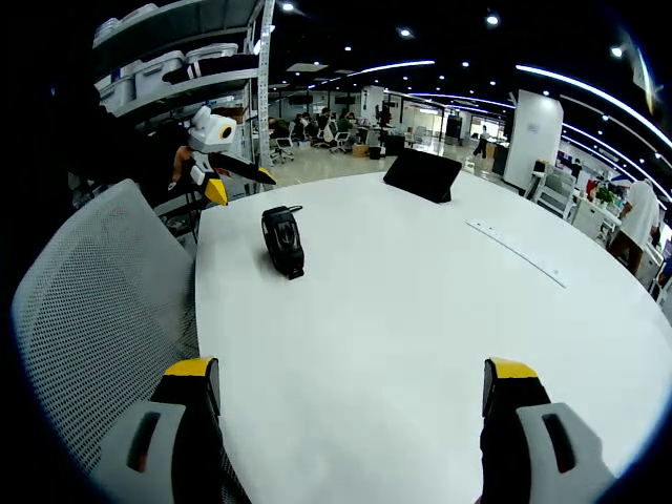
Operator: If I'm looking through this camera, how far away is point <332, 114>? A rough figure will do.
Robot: 16ft
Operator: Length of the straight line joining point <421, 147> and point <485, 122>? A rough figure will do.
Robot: 8ft
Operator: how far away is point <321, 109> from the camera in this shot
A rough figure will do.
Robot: 16ft
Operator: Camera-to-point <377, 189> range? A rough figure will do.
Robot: 2ft
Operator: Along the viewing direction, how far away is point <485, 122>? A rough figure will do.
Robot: 14ft
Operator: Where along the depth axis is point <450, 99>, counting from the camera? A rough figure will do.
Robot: 15ft
